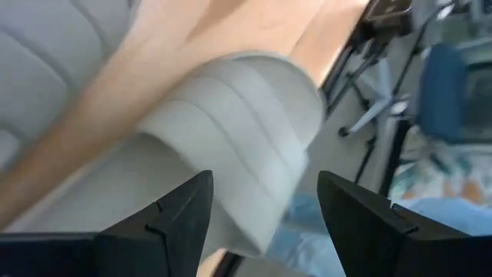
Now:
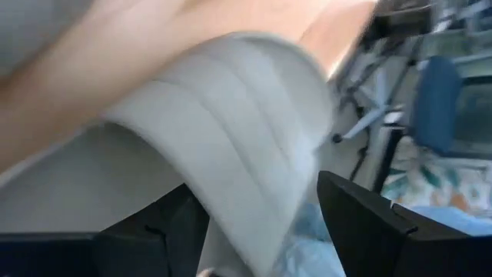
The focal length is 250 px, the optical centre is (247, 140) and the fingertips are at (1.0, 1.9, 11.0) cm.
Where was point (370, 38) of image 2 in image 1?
[358, 40]
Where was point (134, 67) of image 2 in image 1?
[155, 88]
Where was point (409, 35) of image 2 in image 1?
[392, 37]
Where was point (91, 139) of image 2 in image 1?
[126, 150]
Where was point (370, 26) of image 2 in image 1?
[357, 30]
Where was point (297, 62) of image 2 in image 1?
[289, 74]
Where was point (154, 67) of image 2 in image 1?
[170, 87]
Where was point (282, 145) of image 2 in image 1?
[276, 147]
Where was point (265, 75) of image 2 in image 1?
[260, 88]
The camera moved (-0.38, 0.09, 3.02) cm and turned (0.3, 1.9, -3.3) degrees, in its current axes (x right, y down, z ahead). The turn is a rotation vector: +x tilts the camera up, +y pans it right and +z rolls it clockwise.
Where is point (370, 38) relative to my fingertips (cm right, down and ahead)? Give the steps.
Match in image 1: (358, 40)
Lens distortion: small, but the shift is too small to rely on once the turn is undone
Estimated depth ~ 26.7 cm
Right of the camera ~ 13.3 cm
Down from the camera ~ -11.1 cm
Offset = (right, down, depth) - fingertips = (13.3, -11.1, 26.7) - (1.0, 1.9, 11.0) = (12.3, -13.0, 15.7) cm
Would the fingertips close on that exact spot? no
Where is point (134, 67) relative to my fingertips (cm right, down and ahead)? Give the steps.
Match in image 1: (155, 88)
Lens distortion: small
With the camera's turn undone = (155, 88) rotated by (-0.3, -1.9, 3.3) degrees = (149, 83)
Shift in y = 83 - 67 = 16 px
Pixels from centre = 83 - 140 = -57 px
Depth = (focal length * move down - pixels from centre * move ahead) / shift = (250 * 0.09 - (-57) * 3.02) / 16 = (22.5 - (-172.14)) / 16 = 194.64 / 16 = 12.2 cm
Right of the camera = (x - centre x) * depth / focal length = (134 - 247) * 12.2 / 250 = -5.5 cm
Down from the camera = (y - centre y) * depth / focal length = (67 - 140) * 12.2 / 250 = -3.6 cm
Offset = (right, down, depth) - fingertips = (-5.5, -3.6, 12.2) - (1.0, 1.9, 11.0) = (-6.5, -5.5, 1.2) cm
Would the fingertips close on that exact spot? no
